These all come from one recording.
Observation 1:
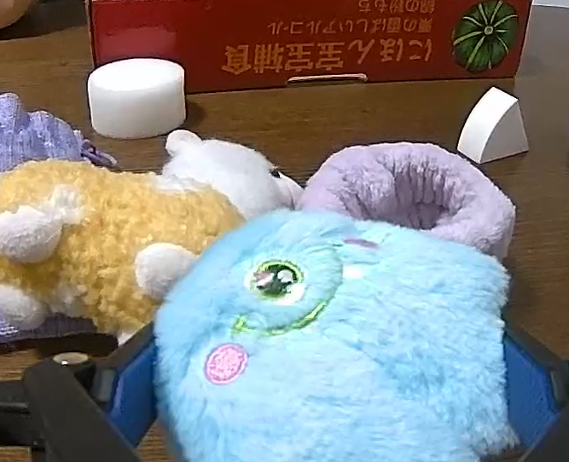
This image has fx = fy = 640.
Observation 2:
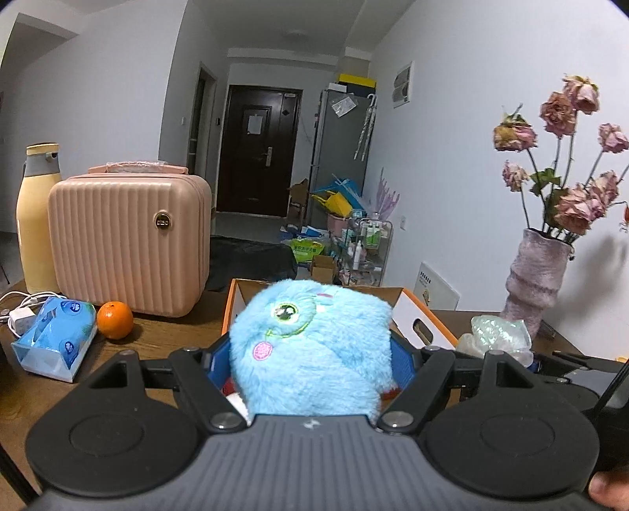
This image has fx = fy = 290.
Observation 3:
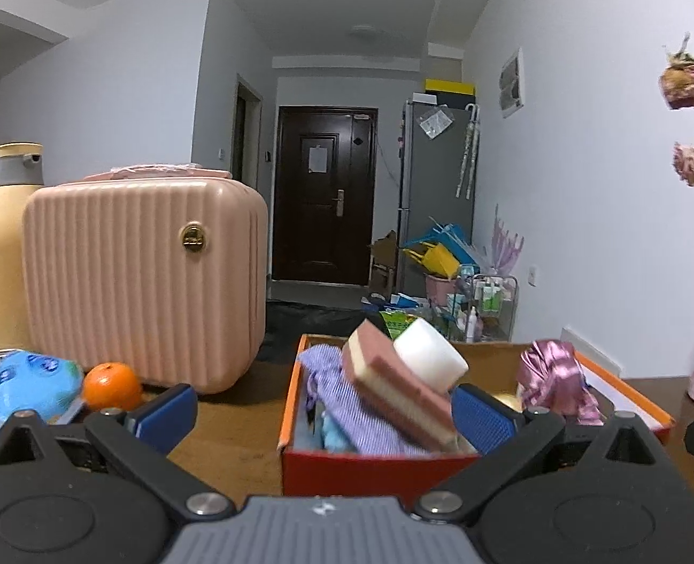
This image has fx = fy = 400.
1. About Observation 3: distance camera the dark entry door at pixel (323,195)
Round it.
476 cm
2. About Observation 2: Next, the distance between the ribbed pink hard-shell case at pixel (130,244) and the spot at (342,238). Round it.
219 cm
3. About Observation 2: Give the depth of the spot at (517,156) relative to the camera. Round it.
82 cm
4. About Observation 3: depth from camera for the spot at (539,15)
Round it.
147 cm
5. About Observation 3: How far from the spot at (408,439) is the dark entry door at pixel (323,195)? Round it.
463 cm
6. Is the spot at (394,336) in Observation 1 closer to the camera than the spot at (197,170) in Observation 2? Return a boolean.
true
